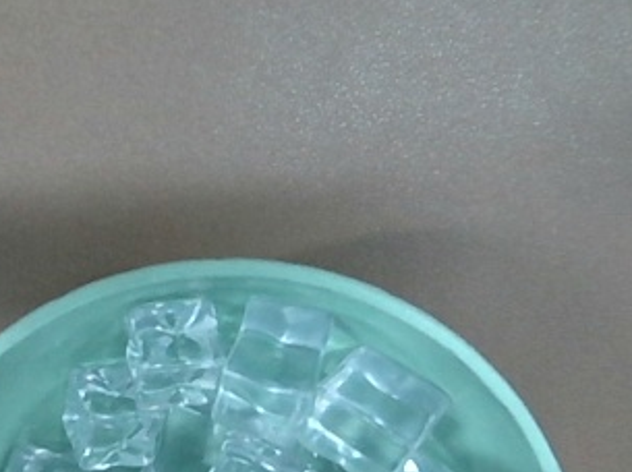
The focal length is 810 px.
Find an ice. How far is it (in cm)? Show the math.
Position in the image: (376, 408)
Endpoints: (324, 384), (416, 448)
Span in the image = √((416 − 324)² + (448 − 384)²) = 112 px
True span ≈ 2.3 cm
Depth = focal length × true span / span in the image = 810 × 2.3 / 112 = 16.6 cm
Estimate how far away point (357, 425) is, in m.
0.168
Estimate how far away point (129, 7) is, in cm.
18.3
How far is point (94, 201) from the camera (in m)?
0.190
